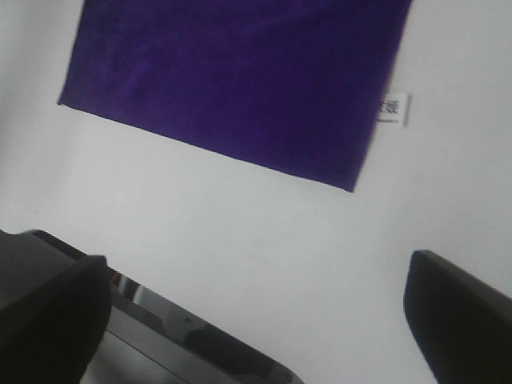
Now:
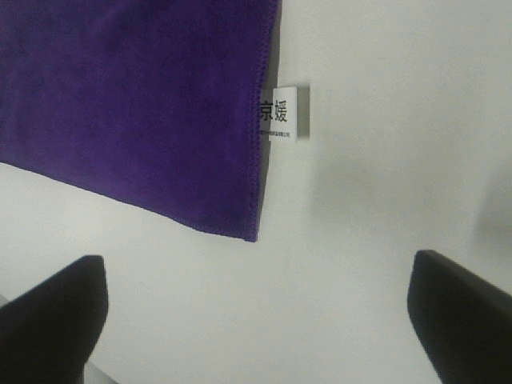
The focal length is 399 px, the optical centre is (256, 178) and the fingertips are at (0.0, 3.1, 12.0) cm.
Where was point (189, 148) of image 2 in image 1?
[313, 124]
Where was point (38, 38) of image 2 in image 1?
[180, 26]
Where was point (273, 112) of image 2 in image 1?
[383, 107]
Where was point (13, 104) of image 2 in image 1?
[136, 72]
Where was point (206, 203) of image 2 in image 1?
[319, 162]
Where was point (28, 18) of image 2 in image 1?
[174, 9]
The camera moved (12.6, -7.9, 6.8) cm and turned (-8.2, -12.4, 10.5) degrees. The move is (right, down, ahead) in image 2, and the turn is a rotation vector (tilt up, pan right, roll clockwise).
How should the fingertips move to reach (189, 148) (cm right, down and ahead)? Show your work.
Match in image 1: (313, 124)
Lens distortion: small
Corrected for the turn = (313, 124) rotated by (8.2, 12.4, -10.5) degrees = (391, 41)
Parallax in x = 391 - 189 = 202 px
Pixels from centre = 391 - 256 = 135 px
Depth = (focal length * move right - pixels from centre * move ahead) / parallax = (399 * 12.6 - 135 * 6.8) / 202 = (5027.4 - 918) / 202 = 4109.4 / 202 = 20.3 cm
Right of the camera = (x - centre x) * depth / focal length = (189 - 256) * 20.3 / 399 = -3.4 cm
Down from the camera = (y - centre y) * depth / focal length = (148 - 178) * 20.3 / 399 = -1.5 cm
Offset = (right, down, depth) - fingertips = (-3.4, -1.5, 20.3) - (0.0, 3.1, 12.0) = (-3.4, -4.6, 8.3) cm
Between the fingers? no
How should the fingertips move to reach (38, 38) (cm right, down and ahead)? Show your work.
Match in image 1: (180, 26)
Lens distortion: small
Corrected for the turn = (180, 26) rotated by (8.2, 12.4, -10.5) degrees = (232, -29)
Parallax in x = 232 - 38 = 194 px
Pixels from centre = 232 - 256 = -24 px
Depth = (focal length * move right - pixels from centre * move ahead) / parallax = (399 * 12.6 - (-24) * 6.8) / 194 = (5027.4 - (-163.2)) / 194 = 5190.6 / 194 = 26.8 cm
Right of the camera: about -14.5 cm
Down from the camera: about -9.2 cm
Offset = (right, down, depth) - fingertips = (-14.5, -9.2, 26.8) - (0.0, 3.1, 12.0) = (-14.5, -12.3, 14.8) cm
Between the fingers? no
